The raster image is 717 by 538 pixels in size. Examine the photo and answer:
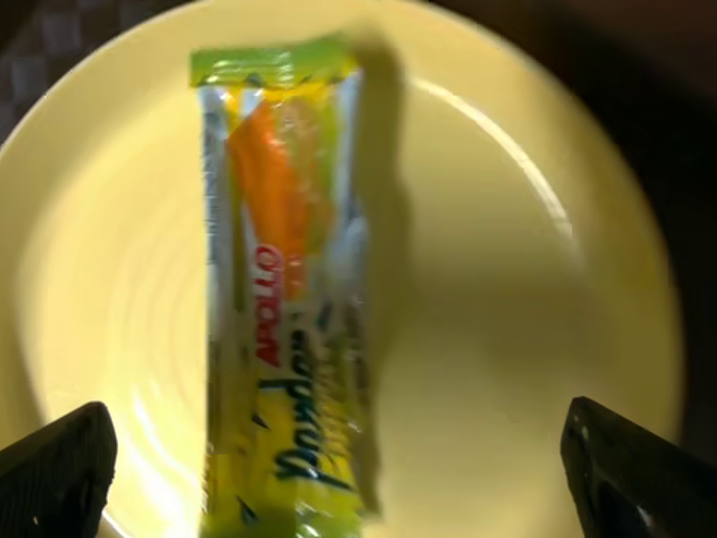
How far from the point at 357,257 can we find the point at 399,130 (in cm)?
3.9

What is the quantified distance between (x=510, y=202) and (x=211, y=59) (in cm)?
9.1

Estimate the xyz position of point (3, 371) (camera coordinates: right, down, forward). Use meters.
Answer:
(-0.100, 0.029, 0.130)

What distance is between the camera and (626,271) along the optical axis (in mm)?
130

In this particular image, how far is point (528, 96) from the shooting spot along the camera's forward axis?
13.1 centimetres

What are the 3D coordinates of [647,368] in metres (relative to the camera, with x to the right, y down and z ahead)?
(0.073, 0.025, 0.127)

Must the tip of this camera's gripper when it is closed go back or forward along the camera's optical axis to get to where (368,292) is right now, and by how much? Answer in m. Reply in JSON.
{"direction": "forward", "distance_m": 0.047}

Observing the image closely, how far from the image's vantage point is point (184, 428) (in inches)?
5.45

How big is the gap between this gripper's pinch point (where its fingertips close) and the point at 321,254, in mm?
51

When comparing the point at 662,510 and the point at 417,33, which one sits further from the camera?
the point at 417,33

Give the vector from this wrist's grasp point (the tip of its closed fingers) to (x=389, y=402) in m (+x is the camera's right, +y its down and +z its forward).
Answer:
(0.015, 0.005, 0.048)

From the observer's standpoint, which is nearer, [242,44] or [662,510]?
[662,510]

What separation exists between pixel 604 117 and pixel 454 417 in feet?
0.321

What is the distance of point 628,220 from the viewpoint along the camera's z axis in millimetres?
130

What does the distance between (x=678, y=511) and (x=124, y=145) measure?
0.486ft

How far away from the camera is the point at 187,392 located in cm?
13.8

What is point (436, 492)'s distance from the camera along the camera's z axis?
141mm

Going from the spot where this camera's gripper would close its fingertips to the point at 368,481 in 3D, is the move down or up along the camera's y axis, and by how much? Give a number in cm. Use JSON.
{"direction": "down", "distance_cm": 2.7}

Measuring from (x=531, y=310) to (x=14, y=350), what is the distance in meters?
0.148

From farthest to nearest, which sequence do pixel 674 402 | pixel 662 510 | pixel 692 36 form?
pixel 692 36 → pixel 674 402 → pixel 662 510

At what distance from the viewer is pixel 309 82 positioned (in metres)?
0.127

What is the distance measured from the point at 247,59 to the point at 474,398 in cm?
11.4

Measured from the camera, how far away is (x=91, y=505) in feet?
0.304

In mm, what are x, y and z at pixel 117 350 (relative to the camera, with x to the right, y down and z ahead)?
(-70, 24, 136)

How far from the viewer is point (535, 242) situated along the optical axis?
0.450ft

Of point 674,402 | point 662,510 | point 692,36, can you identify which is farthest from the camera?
point 692,36
